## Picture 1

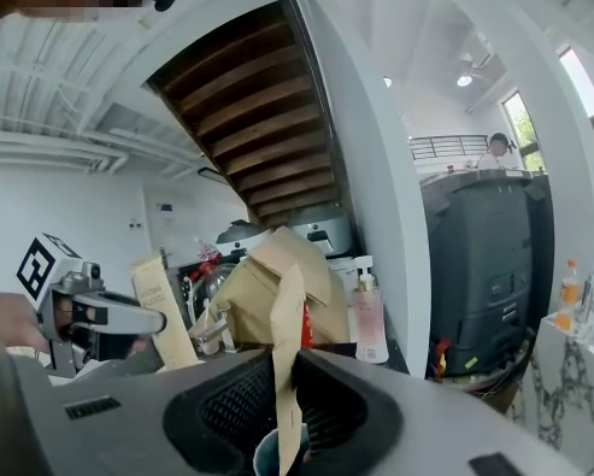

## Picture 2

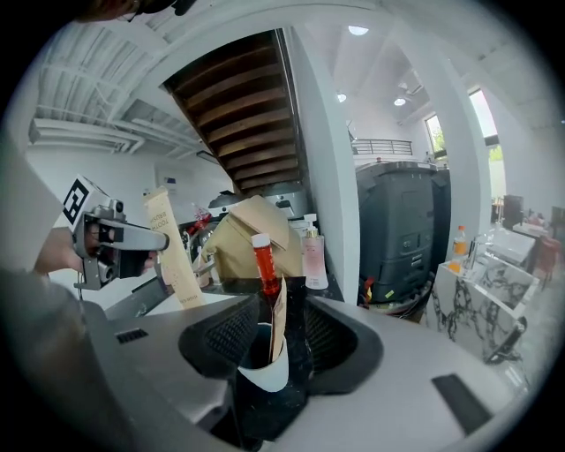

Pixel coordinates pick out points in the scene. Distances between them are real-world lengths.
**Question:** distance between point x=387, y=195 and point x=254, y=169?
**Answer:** About 2.02 m

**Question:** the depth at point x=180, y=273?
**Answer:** About 0.17 m

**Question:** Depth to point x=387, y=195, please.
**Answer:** About 0.64 m

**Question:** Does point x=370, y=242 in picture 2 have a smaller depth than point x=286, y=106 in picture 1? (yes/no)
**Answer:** Yes

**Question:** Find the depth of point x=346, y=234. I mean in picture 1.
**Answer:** About 1.49 m

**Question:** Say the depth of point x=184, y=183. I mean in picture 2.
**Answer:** About 2.41 m

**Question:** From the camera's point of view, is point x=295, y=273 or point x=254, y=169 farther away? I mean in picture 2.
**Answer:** Point x=254, y=169

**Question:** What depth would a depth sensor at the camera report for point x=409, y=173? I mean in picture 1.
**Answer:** About 0.58 m

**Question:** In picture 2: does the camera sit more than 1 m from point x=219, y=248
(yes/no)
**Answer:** No

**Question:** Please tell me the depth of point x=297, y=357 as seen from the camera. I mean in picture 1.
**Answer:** About 0.09 m

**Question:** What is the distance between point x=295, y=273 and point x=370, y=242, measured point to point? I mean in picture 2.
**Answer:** About 0.57 m

